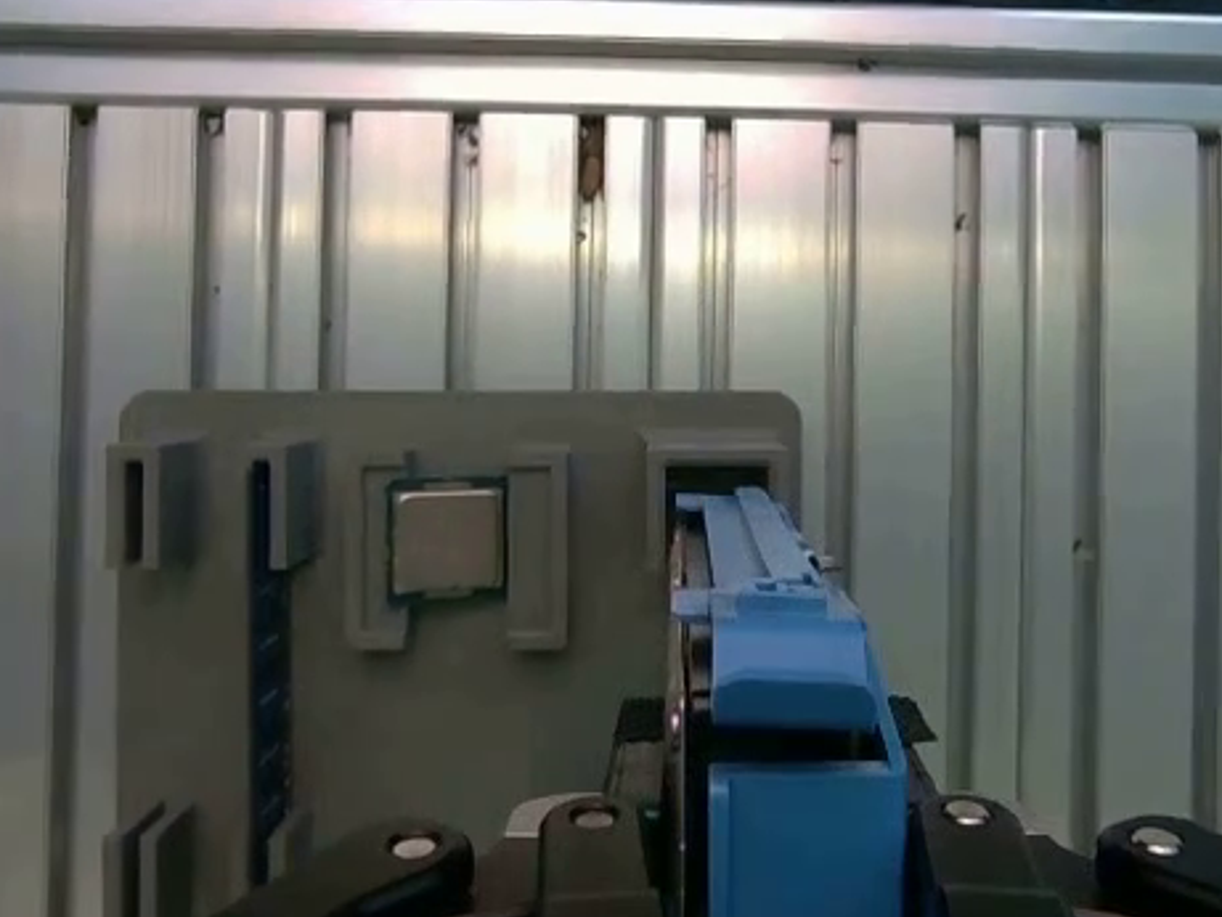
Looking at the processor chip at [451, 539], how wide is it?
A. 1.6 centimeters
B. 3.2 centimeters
B
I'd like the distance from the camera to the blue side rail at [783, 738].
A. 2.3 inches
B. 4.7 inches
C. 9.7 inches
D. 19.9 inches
B
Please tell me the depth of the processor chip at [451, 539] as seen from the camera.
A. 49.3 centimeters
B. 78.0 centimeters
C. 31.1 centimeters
C
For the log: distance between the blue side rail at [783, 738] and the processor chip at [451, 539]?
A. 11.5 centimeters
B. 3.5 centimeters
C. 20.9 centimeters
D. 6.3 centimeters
C
